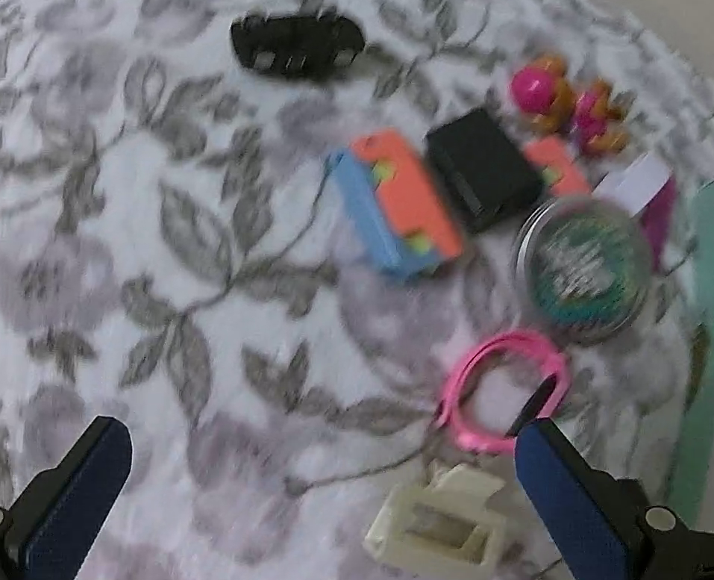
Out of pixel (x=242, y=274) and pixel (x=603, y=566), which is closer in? Pixel (x=603, y=566)
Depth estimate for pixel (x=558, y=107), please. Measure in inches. 9.3 inches
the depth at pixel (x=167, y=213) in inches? 8.0 inches
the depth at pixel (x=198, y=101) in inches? 8.8 inches
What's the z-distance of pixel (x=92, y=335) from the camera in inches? 7.1 inches
